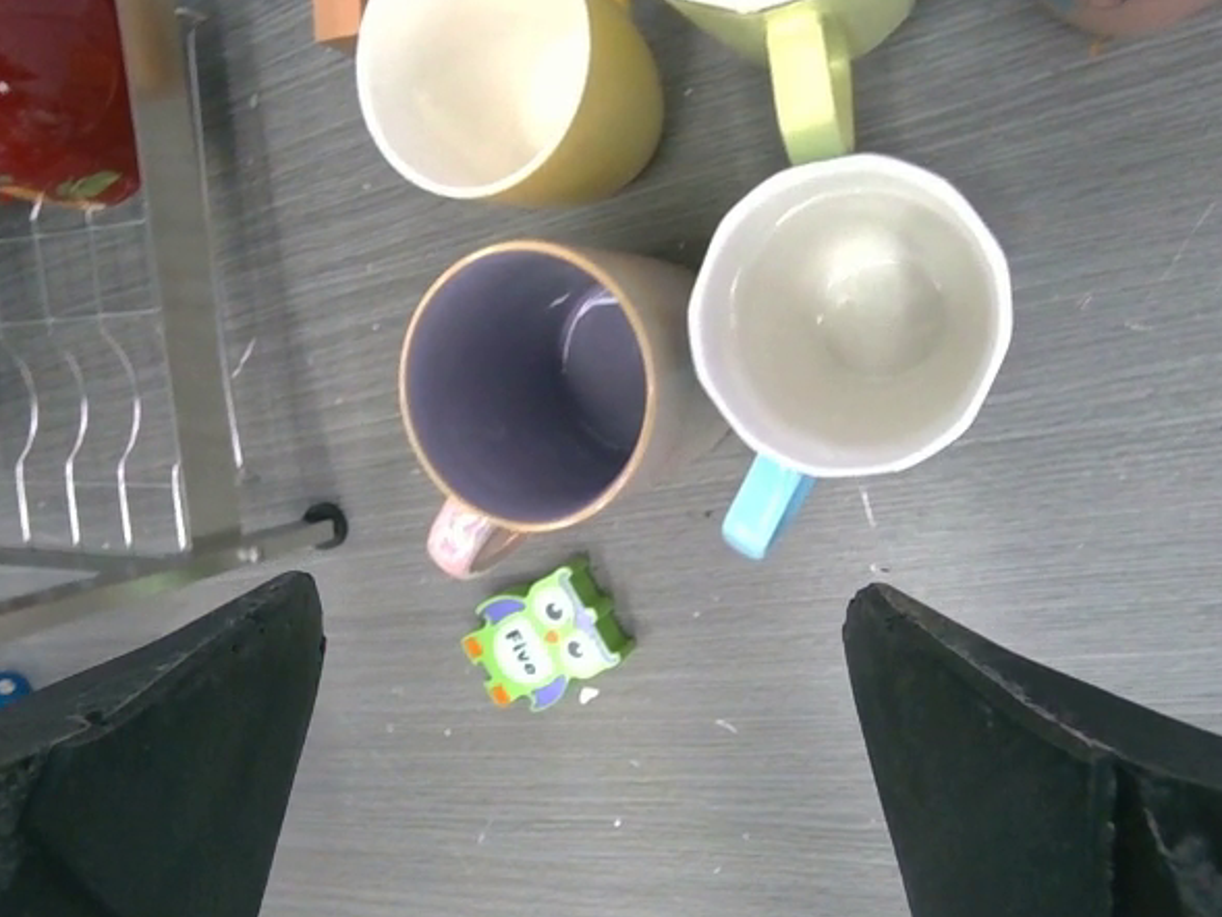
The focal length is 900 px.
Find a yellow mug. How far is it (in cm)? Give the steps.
Pixel: (509, 73)
Endpoints: (359, 93), (660, 93)
Size in the image = 660 - 359 = 301 px
Actual size ≈ 10.4 cm
Distance from the camera = focal length × actual size / size in the image = 900 × 10.4 / 301 = 31.1 cm
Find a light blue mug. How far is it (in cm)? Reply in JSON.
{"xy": [851, 301], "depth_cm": 31.2}
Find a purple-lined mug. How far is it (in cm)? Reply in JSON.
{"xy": [557, 407], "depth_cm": 36.3}
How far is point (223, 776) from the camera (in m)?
0.110
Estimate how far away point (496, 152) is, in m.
0.326
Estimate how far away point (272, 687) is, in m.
0.128
